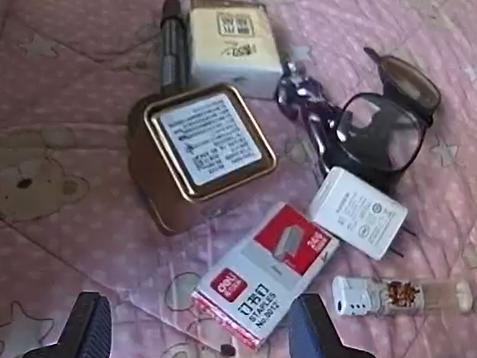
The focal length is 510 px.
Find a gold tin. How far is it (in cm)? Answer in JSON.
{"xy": [202, 147], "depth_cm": 21.2}
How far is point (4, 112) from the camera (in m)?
0.271
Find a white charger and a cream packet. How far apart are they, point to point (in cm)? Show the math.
White charger: at (359, 212), depth ≈ 24.5 cm
Cream packet: at (234, 39), depth ≈ 30.6 cm
Difference across the image ≈ 11.7 cm
Depth difference = 30.6 − 24.5 = 6.1 cm
Distance = √(difference across the image² + depth difference²) = √(11.7² + 6.1²) = 13.2 cm
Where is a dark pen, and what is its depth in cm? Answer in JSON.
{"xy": [173, 48], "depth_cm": 30.0}
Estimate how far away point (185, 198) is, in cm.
20.3
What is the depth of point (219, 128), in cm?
21.8
